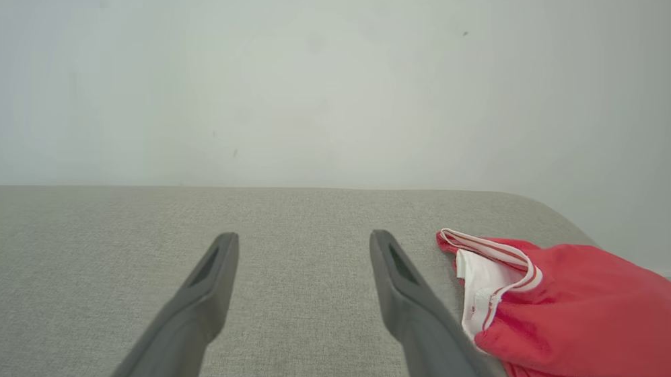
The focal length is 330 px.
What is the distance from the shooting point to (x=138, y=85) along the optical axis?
563 millimetres

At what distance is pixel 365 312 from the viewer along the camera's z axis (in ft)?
0.842

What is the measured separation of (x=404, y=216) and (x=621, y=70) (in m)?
0.468

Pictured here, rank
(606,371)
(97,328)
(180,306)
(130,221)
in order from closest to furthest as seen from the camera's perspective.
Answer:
(180,306) → (606,371) → (97,328) → (130,221)

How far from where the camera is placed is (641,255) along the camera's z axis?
71.0cm

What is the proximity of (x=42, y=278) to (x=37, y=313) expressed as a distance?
1.83 inches

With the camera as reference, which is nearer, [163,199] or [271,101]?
[163,199]

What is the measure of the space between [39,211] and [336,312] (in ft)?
1.315

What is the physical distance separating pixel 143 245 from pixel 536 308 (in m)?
0.350

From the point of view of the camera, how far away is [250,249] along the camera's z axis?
12.73 inches

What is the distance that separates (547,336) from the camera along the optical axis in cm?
20.4

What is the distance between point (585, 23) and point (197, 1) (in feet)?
1.938

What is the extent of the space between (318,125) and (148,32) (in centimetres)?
30.7

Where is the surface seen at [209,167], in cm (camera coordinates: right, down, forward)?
(-23.8, -4.0, 62.1)

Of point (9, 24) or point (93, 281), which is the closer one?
point (93, 281)

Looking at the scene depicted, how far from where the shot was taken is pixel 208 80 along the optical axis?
22.22 inches

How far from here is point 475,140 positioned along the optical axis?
612mm

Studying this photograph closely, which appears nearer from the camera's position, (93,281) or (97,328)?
(97,328)

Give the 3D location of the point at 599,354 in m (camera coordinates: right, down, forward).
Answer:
(0.168, 0.105, 0.201)

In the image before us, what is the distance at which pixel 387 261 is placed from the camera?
0.313 feet

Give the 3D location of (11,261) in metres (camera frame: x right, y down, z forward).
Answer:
(-0.318, 0.069, 0.290)

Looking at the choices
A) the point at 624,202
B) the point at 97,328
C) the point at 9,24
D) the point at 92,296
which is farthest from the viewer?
the point at 624,202

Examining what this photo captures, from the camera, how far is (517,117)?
597mm
